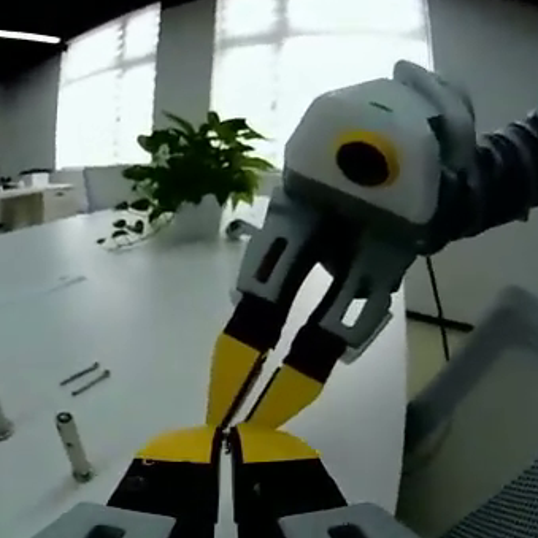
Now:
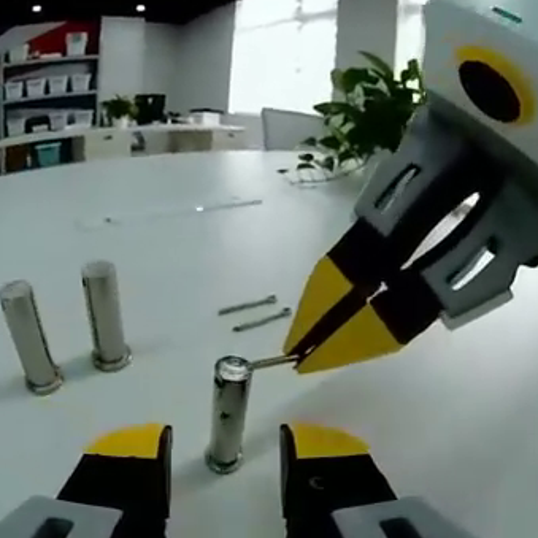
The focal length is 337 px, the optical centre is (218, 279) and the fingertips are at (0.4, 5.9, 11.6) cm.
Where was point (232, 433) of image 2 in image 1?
[79, 455]
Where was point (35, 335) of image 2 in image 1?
out of view
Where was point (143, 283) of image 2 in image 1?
[8, 369]
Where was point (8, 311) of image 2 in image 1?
out of view
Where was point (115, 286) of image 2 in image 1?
out of view
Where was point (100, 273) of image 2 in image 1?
out of view
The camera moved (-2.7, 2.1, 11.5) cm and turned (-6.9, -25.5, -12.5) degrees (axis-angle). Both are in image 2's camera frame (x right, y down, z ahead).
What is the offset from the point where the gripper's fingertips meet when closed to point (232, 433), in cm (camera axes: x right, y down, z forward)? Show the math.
Match in image 1: (79, 455)
Lens distortion: too large to triangulate
Depth ~ 12.6 cm
Right of the camera ~ 0.6 cm
Down from the camera ~ 6.2 cm
From the fingertips = (right, down, depth) - fingertips = (0.6, 6.2, 12.6) - (0.4, 5.9, 11.6) = (0.2, 0.3, 1.0) cm
Between the fingers? maybe
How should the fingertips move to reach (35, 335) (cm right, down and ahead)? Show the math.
Match in image 1: out of view, so can't triangulate
Depth ~ 15.8 cm
Right of the camera ~ -9.7 cm
Down from the camera ~ 3.0 cm
From the fingertips = (right, down, depth) - fingertips = (-9.7, 3.0, 15.8) - (0.4, 5.9, 11.6) = (-10.1, -2.9, 4.2) cm
Between the fingers? no
